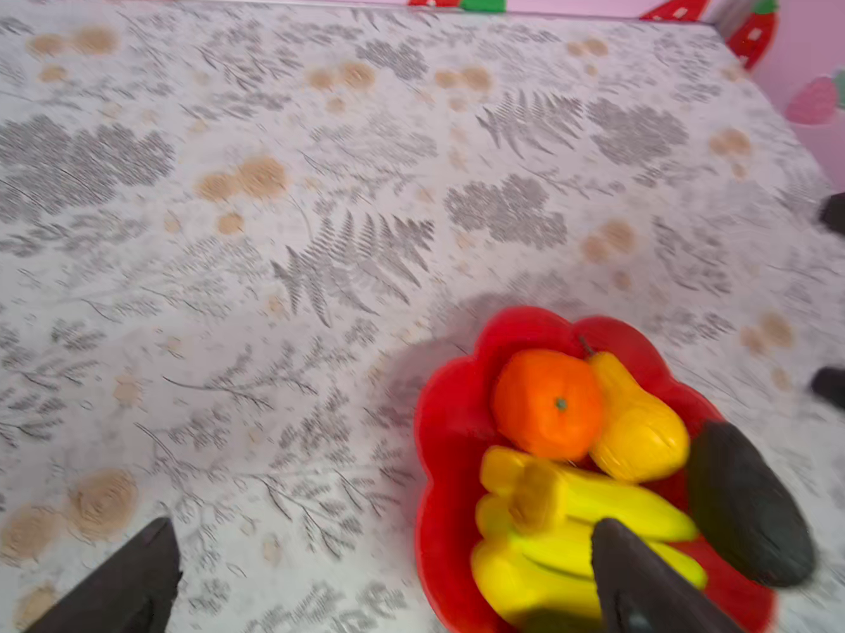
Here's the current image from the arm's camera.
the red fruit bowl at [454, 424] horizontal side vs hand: right
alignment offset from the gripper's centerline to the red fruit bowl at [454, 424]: right: 4.4 centimetres, down: 11.3 centimetres
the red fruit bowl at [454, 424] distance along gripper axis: 15.6 centimetres
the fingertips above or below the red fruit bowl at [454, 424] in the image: below
